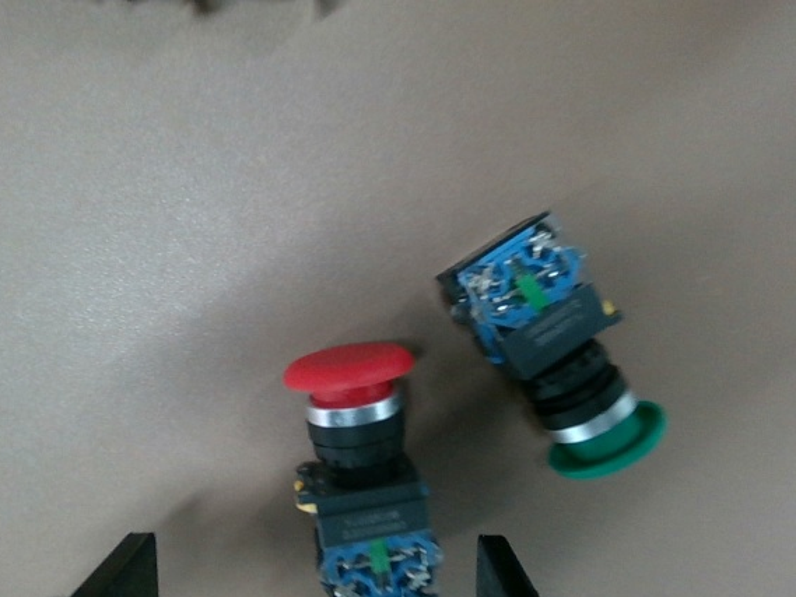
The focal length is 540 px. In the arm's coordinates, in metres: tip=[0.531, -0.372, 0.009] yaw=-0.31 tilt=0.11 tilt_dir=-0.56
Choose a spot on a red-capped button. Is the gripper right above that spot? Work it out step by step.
Red-capped button: at (360, 481)
Spot straight below the gripper: (318, 546)
Offset right in the picture: about 0.012 m
Offset up in the picture: about 0.022 m
Picture right, in the arm's axes = (cos(yaw), sin(yaw)) = (cos(-0.31), sin(-0.31)) = (0.952, -0.305)
Picture up, in the arm's axes = (-sin(yaw), cos(yaw)) = (0.305, 0.952)
Move = offset right * picture right + offset up * picture up = 0.012 * (0.952, -0.305) + 0.022 * (0.305, 0.952) = (0.018, 0.017) m
Target = tip + move = (0.531, -0.372) + (0.018, 0.017) = (0.549, -0.355) m
Length of the move = sqrt(0.018^2 + 0.017^2) = 0.025 m
Lined up (within 0.02 m)? 0.025 >= 0.02, so no
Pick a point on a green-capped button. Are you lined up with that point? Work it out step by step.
Green-capped button: at (557, 357)
Spot straight below the gripper: (318, 546)
Offset right in the picture: about 0.068 m
Offset up in the picture: about 0.057 m
Picture right, in the arm's axes = (cos(yaw), sin(yaw)) = (cos(-0.31), sin(-0.31)) = (0.952, -0.305)
Picture up, in the arm's axes = (-sin(yaw), cos(yaw)) = (0.305, 0.952)
Move = offset right * picture right + offset up * picture up = 0.068 * (0.952, -0.305) + 0.057 * (0.305, 0.952) = (0.082, 0.034) m
Target = tip + move = (0.531, -0.372) + (0.082, 0.034) = (0.613, -0.338) m
Length of the move = sqrt(0.082^2 + 0.034^2) = 0.089 m
Lined up (within 0.02 m)? 0.089 >= 0.02, so no
